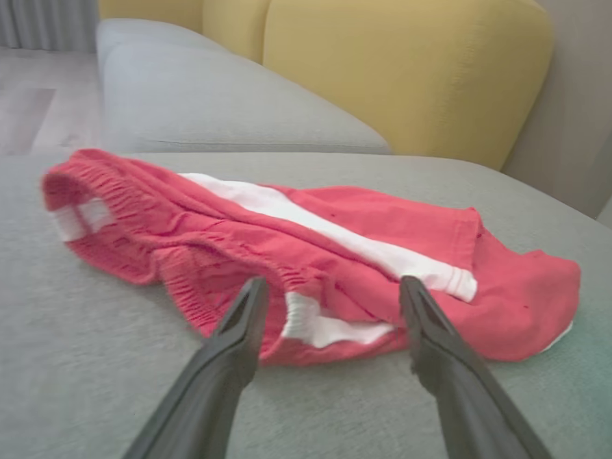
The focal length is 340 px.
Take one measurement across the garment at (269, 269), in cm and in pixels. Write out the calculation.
Actual span ≈ 33.9 cm
Endpoints: (62, 239), (573, 313)
Span in the image = sqrt((573 - 62)^2 + (313 - 239)^2) = 516 px
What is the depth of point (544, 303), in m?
0.233
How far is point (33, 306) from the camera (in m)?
0.166
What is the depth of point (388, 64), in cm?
80.9
